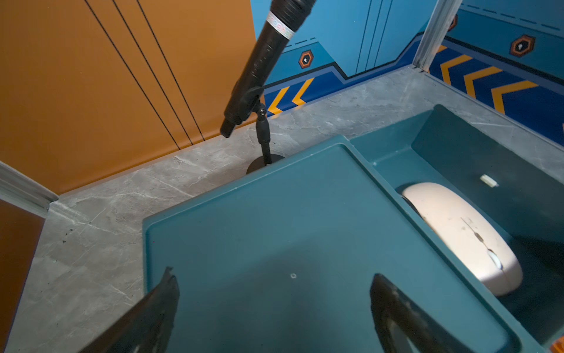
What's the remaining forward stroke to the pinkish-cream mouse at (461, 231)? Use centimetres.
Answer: 8 centimeters.
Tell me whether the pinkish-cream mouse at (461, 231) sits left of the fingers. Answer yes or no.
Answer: No.
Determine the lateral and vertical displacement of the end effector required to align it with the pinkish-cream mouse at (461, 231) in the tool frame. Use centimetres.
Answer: 17 centimeters right, 4 centimeters down.
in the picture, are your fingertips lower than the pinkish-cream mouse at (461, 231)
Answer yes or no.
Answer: Yes.
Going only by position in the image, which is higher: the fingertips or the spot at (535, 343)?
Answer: The fingertips.
